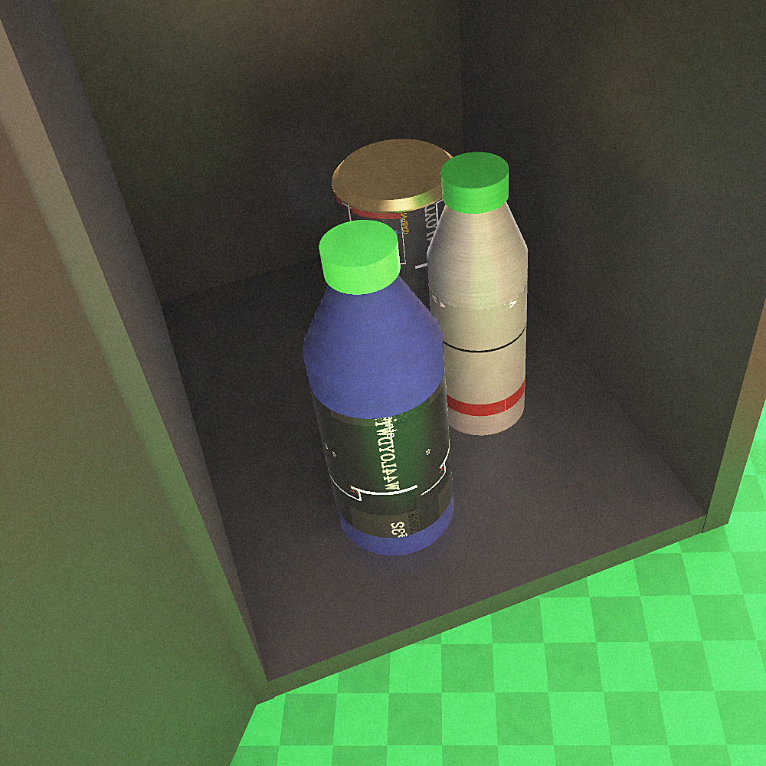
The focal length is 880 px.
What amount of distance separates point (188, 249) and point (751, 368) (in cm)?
35.7

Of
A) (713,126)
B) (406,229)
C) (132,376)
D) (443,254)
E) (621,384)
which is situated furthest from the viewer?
(621,384)

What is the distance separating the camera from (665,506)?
435 millimetres

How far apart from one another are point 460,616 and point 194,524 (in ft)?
0.520

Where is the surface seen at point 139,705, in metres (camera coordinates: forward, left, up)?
(0.295, 0.081, -0.108)

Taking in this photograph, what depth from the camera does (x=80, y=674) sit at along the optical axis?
0.850 feet

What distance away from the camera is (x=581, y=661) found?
39.9 cm

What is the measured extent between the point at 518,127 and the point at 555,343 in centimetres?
12.7

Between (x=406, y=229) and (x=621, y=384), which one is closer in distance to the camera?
(x=406, y=229)

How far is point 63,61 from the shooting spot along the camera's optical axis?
37.4 cm

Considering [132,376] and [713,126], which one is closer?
[132,376]

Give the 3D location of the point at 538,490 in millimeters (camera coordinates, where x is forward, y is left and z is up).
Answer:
(449, -79, -55)

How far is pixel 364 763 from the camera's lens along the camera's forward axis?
37.6 centimetres

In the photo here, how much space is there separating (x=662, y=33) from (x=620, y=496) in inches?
8.55

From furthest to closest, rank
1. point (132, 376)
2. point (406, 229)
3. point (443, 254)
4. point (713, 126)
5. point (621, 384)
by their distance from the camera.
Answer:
point (621, 384), point (406, 229), point (443, 254), point (713, 126), point (132, 376)

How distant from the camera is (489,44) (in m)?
0.500

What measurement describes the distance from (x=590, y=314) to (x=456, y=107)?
0.582ft

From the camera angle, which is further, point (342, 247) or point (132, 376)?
point (342, 247)

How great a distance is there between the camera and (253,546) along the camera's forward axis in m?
0.442

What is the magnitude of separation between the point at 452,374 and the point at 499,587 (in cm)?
11.0

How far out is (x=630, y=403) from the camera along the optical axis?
47.2 cm

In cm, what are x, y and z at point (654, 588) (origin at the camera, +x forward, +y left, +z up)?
(42.1, -13.0, -9.8)

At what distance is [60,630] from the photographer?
0.807ft
